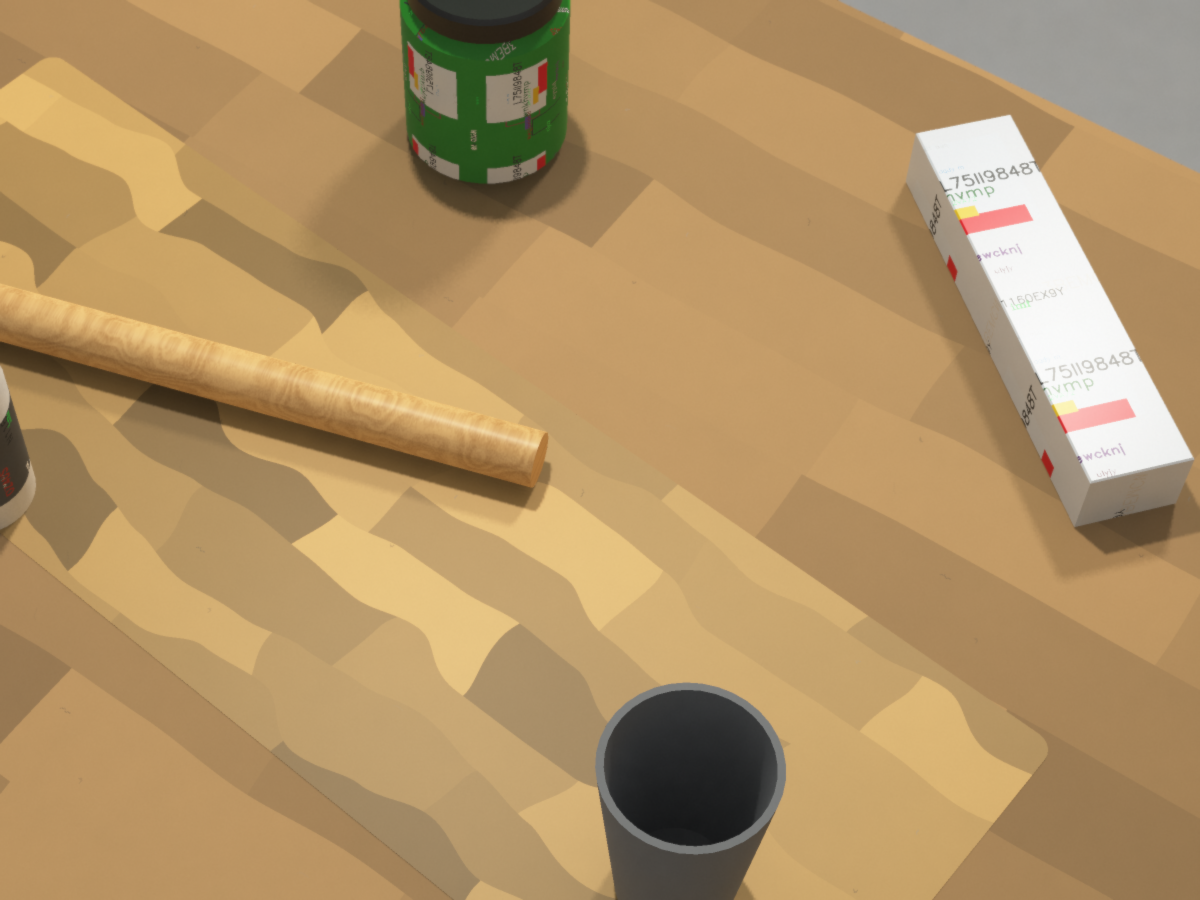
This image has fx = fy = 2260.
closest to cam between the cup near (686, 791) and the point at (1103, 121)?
The cup near (686, 791)
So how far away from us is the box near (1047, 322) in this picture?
99.3 cm
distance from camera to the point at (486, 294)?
103.7 cm
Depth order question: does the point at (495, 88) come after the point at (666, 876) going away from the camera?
Yep
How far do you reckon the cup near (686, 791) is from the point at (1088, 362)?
27.4 cm
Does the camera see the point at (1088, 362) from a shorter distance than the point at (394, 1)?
Yep
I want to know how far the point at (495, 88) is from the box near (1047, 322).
26.7 cm
